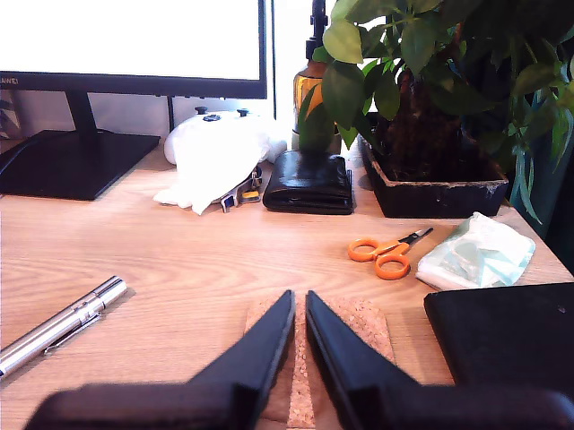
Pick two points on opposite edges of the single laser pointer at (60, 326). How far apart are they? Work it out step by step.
Physical span ~ 1.8 cm
Edge pixels: (53, 316), (68, 339)
Span in pixels = sqrt((68 - 53)**2 + (339 - 316)**2) = 27 px
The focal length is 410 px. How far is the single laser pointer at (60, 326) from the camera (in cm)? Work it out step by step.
Distance from the camera = focal length * physical span / span in pixels = 410 * 1.8 / 27 = 27.3 cm
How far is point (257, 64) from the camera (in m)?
0.389
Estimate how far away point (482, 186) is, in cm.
39.2
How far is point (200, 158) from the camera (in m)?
0.441
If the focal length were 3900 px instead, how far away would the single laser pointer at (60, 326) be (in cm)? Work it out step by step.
Distance from the camera = focal length * physical span / span in pixels = 3900 * 1.8 / 27 = 260.0 cm
